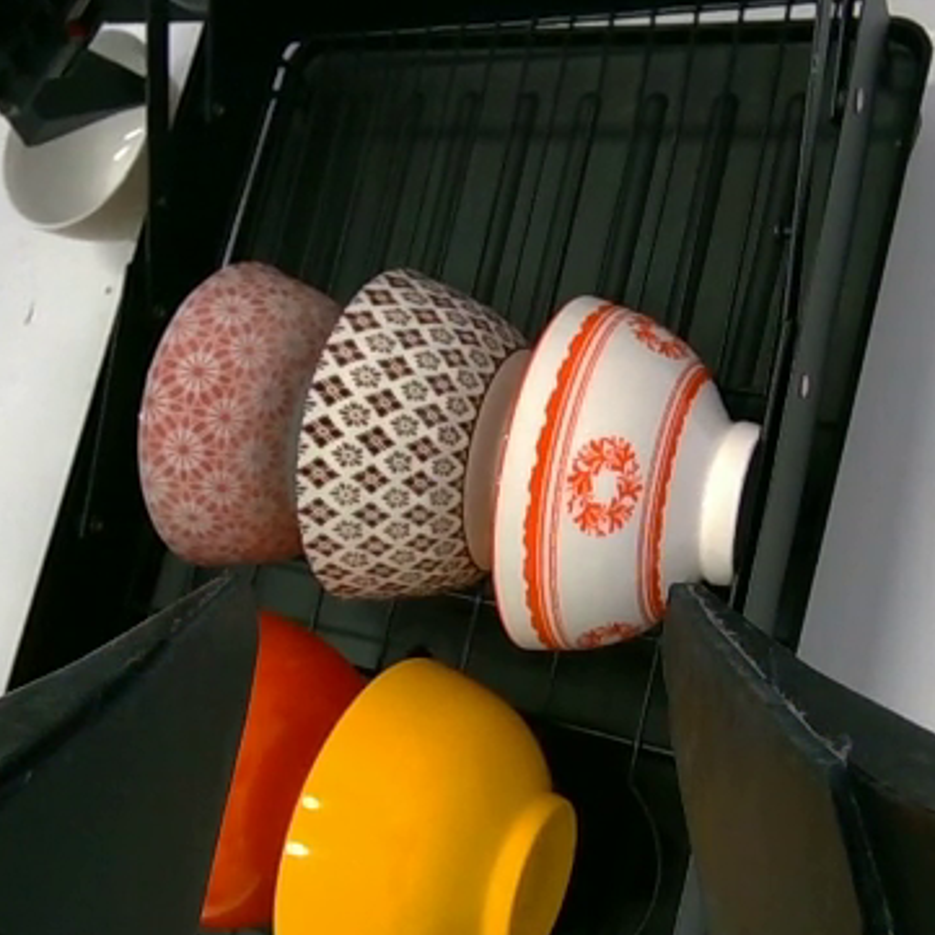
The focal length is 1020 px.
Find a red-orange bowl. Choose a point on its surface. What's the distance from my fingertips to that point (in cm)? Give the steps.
Where the fingertips would meet: at (452, 601), depth ≈ 14.9 cm
Red-orange bowl: at (288, 716), depth ≈ 32.9 cm
Forward = object depth − fingertip depth = 32.9 − 14.9 = 18.0 cm
Right of the fingertips ≈ -6.0 cm
Down from the fingertips ≈ 6.0 cm
Total distance = √(forward² + right² + down²) = √(18.0² + (-6.0)² + 6.0²) = 19.9 cm
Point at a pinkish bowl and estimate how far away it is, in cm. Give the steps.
Position in the image: (224, 410)
Opposite edges: (207, 566), (255, 262)
Apparent span = √((255 − 207)² + (566 − 262)²) = 308 px
Actual span ≈ 11.1 cm
Depth = focal length × actual span / apparent span = 1020 × 11.1 / 308 = 36.8 cm
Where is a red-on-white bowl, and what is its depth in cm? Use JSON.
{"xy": [599, 470], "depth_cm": 27.6}
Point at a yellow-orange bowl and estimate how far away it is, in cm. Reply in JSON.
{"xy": [405, 832], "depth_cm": 28.3}
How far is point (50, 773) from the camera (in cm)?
8.2
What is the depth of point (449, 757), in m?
0.296
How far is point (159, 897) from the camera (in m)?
0.107
